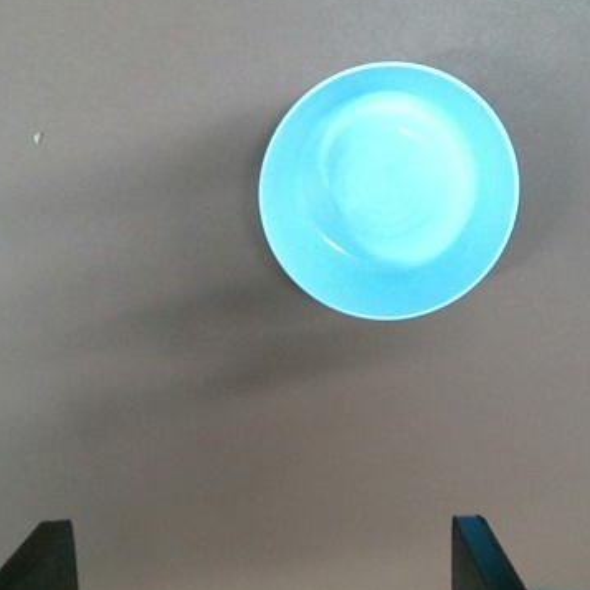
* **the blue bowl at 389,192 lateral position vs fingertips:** right by 57 mm
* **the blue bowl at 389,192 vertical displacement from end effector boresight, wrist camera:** up by 94 mm
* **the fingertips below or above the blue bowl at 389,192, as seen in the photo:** below
